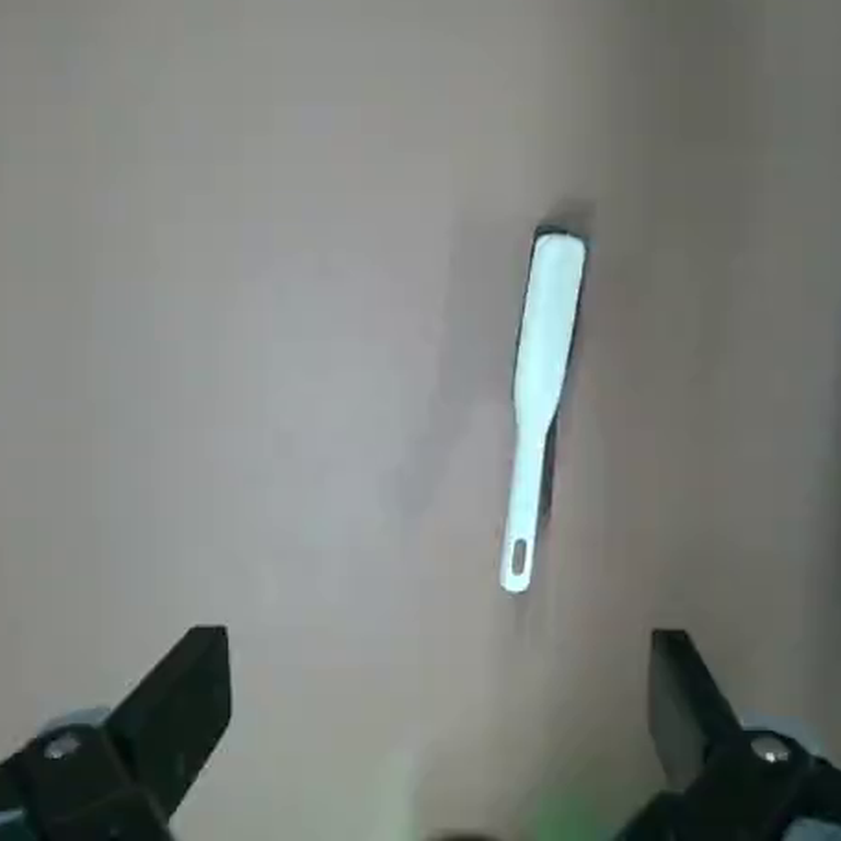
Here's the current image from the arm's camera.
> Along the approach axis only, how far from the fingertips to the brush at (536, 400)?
0.40 m
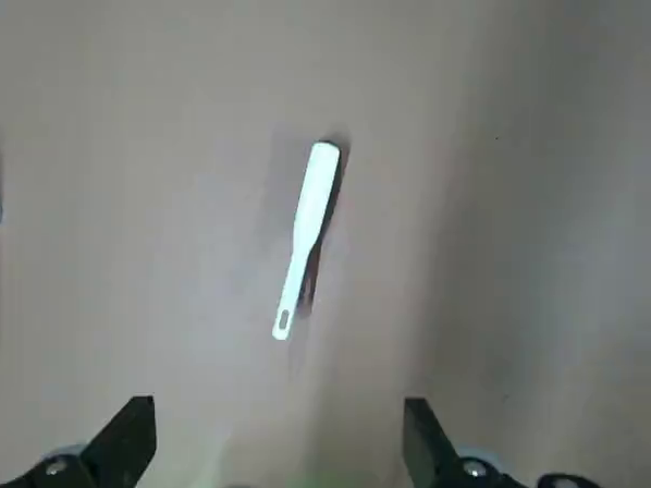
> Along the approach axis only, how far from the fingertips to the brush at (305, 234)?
0.44 m
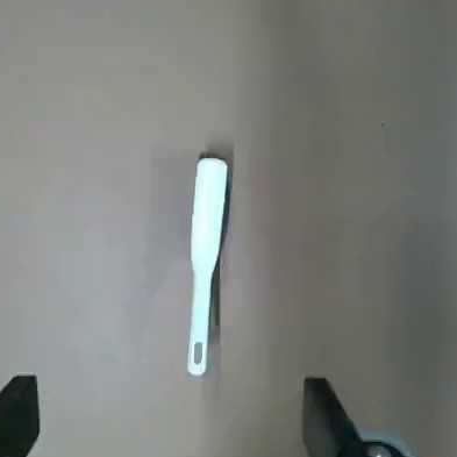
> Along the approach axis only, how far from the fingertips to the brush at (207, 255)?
0.43 m
